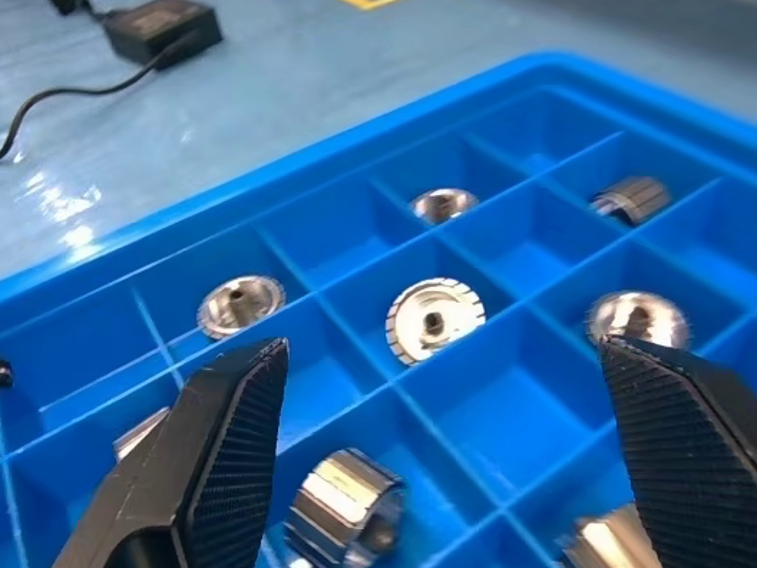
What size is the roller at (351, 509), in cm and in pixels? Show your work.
True span ~ 3.3 cm
Edge pixels: (314, 565), (380, 468)
Span in the image = sqrt((380 - 314)**2 + (565 - 468)**2) = 117 px
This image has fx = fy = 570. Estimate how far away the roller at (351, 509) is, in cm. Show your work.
Distance = focal length * true span / span in the image = 570 * 3.3 / 117 = 16.1 cm
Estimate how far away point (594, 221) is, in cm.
24.0
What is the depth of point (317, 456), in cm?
17.8
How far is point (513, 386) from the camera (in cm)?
21.7
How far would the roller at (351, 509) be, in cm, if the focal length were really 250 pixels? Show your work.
Distance = focal length * true span / span in the image = 250 * 3.3 / 117 = 7.1 cm
